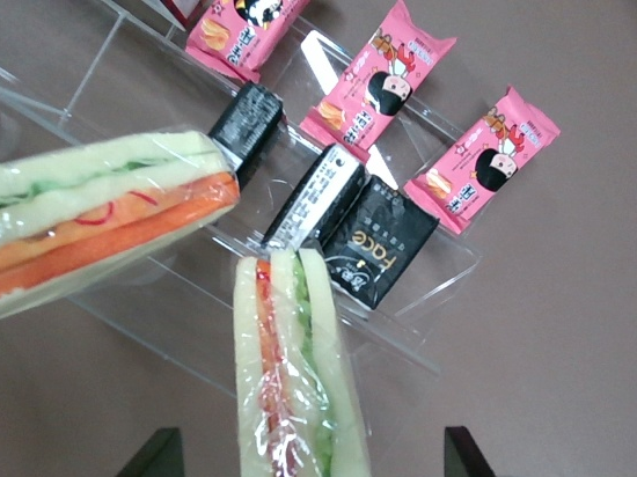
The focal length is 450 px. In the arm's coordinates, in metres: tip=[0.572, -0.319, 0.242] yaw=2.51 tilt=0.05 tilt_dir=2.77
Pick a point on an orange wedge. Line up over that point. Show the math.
Orange wedge: pixel (92, 248)
Spot straight below the gripper: (319, 390)
Offset right in the picture ≈ -0.092 m
Offset up in the picture ≈ 0.064 m
Picture right, in the arm's axes = (cos(yaw), sin(yaw)) = (cos(2.51), sin(2.51)) = (-0.807, 0.590)
Picture up, in the arm's axes = (-sin(yaw), cos(yaw)) = (-0.590, -0.807)
Move = offset right * picture right + offset up * picture up = -0.092 * (-0.807, 0.590) + 0.064 * (-0.590, -0.807) = (0.036, -0.106) m
Target = tip + move = (0.572, -0.319) + (0.036, -0.106) = (0.608, -0.425) m
Distance to move = sqrt(0.036^2 + (-0.106)^2) = 0.112 m
Lined up to begin with (within 0.02 m)? 0.112 >= 0.02, so no
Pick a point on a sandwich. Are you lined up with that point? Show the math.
Sandwich: pixel (297, 434)
Spot straight below the gripper: (319, 390)
Offset right in the picture ≈ -0.009 m
Offset up in the picture ≈ -0.014 m
Picture right, in the arm's axes = (cos(yaw), sin(yaw)) = (cos(2.51), sin(2.51)) = (-0.807, 0.590)
Picture up, in the arm's axes = (-sin(yaw), cos(yaw)) = (-0.590, -0.807)
Move = offset right * picture right + offset up * picture up = -0.009 * (-0.807, 0.590) + (-0.014) * (-0.590, -0.807) = (0.016, 0.006) m
Target = tip + move = (0.572, -0.319) + (0.016, 0.006) = (0.588, -0.313) m
Distance to move = sqrt(0.016^2 + 0.006^2) = 0.017 m
Lined up (within 0.02 m)? 0.017 < 0.02, so yes
